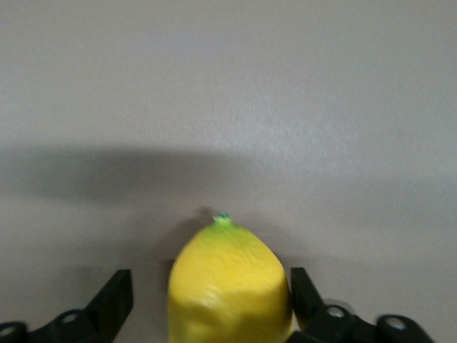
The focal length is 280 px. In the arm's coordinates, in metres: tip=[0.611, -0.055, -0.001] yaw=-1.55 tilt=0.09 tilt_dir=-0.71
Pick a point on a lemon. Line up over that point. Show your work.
Lemon: at (228, 286)
Spot straight below the gripper: (212, 273)
Error right in the picture ≈ 0.007 m
Error up in the picture ≈ 0.013 m (as if seen from straight overhead; perspective puts the point's pixel below the landing spot)
Picture right, in the arm's axes = (cos(yaw), sin(yaw)) = (cos(-1.55), sin(-1.55)) = (0.021, -1.000)
Picture up, in the arm's axes = (-sin(yaw), cos(yaw)) = (1.000, 0.021)
Move = error right × picture right + error up × picture up = 0.007 × (0.021, -1.000) + 0.013 × (1.000, 0.021) = (0.013, -0.007) m
New position = tip + move = (0.611, -0.055) + (0.013, -0.007) = (0.624, -0.062) m
Length of the move = √(0.013² + (-0.007)²) = 0.015 m
Lined up before the move (within 0.02 m)? 0.015 < 0.02, so yes
